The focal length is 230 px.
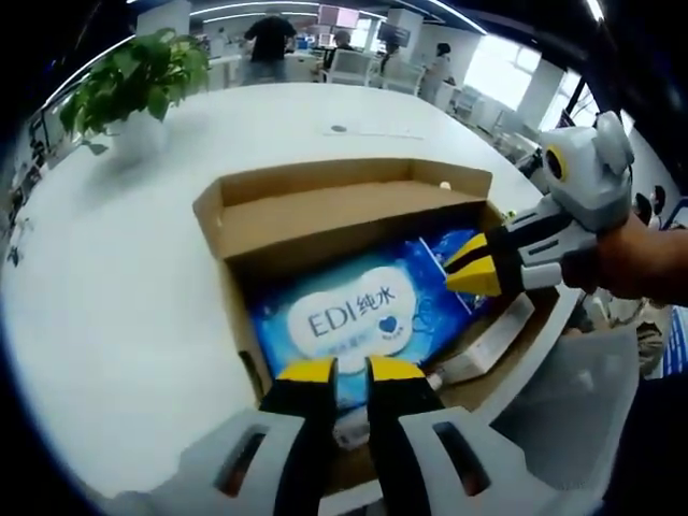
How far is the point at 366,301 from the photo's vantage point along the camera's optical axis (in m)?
0.186

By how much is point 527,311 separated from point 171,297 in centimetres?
38.1

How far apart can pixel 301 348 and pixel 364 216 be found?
118 millimetres

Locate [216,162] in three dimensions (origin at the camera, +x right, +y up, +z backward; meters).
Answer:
(-0.242, 0.167, -0.328)

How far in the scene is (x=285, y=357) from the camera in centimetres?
15.3

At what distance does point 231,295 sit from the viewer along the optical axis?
11.9 centimetres

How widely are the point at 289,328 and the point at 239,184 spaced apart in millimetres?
186

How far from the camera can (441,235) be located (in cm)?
23.4

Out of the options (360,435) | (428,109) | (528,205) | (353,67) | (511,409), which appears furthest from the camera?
(353,67)

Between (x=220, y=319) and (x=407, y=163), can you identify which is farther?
(x=407, y=163)

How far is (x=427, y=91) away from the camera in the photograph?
9.261ft

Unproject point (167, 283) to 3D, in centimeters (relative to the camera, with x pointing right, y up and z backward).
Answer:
(-20.8, -3.0, -19.0)

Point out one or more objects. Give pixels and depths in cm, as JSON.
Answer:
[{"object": "brown cardboard shoe box", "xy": [323, 177], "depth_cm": 29.5}, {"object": "blue wipes pack marked EDI", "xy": [359, 316], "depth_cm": 18.0}, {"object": "white tube", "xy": [488, 335], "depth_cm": 16.1}]

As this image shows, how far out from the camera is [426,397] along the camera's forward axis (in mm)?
66

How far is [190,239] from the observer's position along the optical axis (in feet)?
0.754

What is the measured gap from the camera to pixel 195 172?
0.304 m

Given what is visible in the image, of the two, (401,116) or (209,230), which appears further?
(401,116)

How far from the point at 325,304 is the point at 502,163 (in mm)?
824
